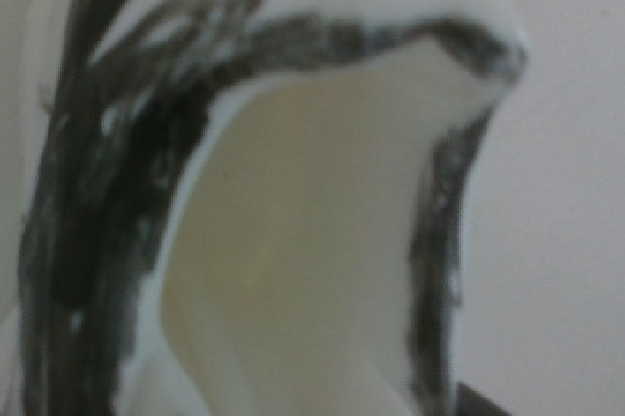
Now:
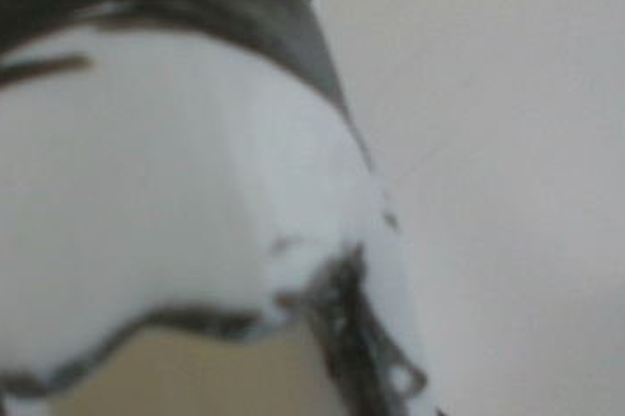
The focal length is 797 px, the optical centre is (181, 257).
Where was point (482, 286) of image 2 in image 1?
[564, 264]
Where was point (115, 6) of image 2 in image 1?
out of view
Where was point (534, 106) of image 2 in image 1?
out of view
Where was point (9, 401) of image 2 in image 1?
moved
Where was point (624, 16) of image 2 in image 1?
out of view
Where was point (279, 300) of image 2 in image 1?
moved
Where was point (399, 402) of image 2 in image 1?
on the gripper
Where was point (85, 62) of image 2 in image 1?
out of view
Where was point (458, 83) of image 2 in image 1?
[591, 4]
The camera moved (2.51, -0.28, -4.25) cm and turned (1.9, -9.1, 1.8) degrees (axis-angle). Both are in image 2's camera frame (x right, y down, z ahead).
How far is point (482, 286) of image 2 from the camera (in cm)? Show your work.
In image 1: (564, 264)
Lens distortion: small
Corrected for the turn = (564, 264) rotated by (-1.9, 9.1, -1.8) degrees = (735, 277)
Shift in x = 735 - 482 = 253 px
Pixels from centre = 735 - 181 = 554 px
Depth = (focal length * move right - pixels from centre * move ahead) / shift = (797 * 2.51 - 554 * (-4.25)) / 253 = (2000.47 - (-2354.5)) / 253 = 4354.97 / 253 = 17.2 cm
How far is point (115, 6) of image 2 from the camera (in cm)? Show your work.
In image 1: out of view, so can't triangulate
Estimated depth: about 8.9 cm
